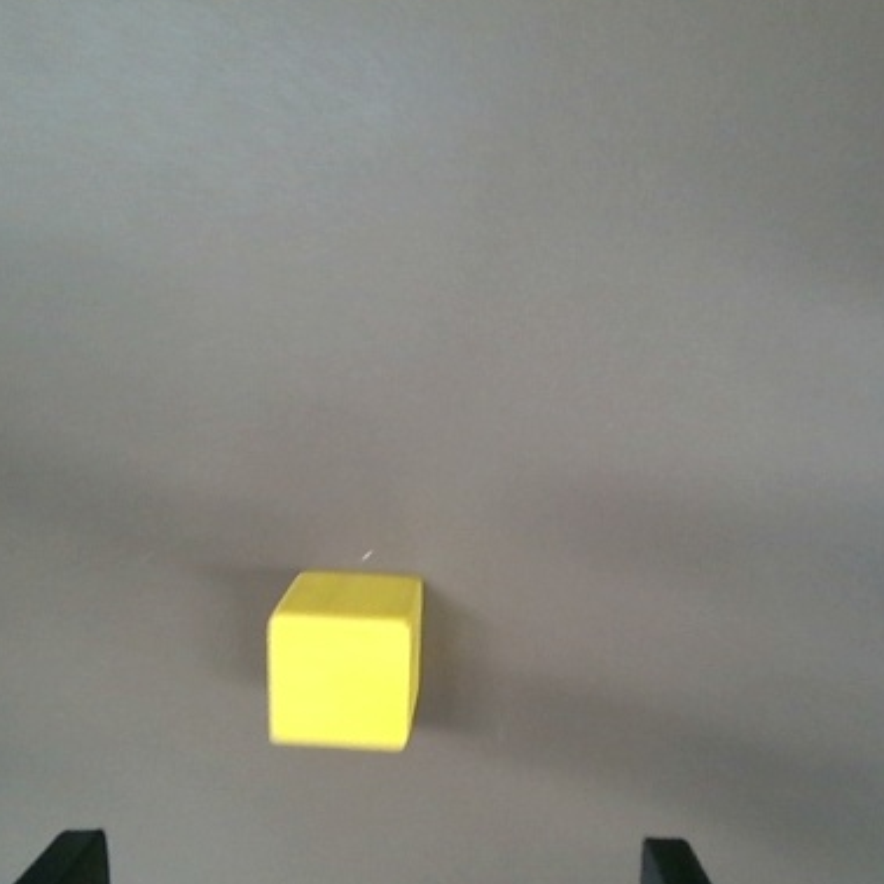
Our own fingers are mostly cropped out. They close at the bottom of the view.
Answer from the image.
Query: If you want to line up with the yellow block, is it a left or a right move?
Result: Left.
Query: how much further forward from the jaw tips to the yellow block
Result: 149 millimetres.
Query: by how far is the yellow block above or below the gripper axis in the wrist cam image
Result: Up by 8 millimetres.
